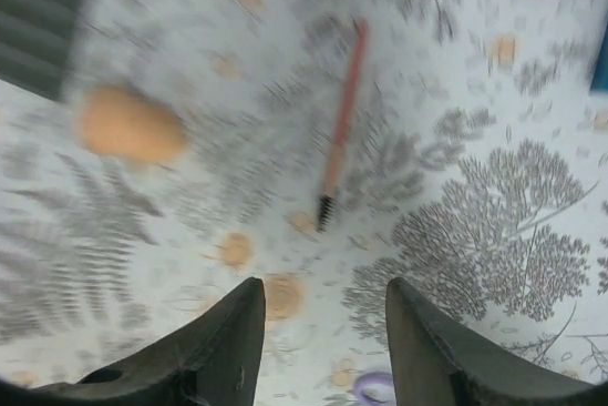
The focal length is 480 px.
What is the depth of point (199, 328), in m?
0.100
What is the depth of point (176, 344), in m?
0.092
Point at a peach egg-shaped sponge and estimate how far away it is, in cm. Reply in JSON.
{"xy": [131, 127], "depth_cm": 25.0}
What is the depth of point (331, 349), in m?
0.304
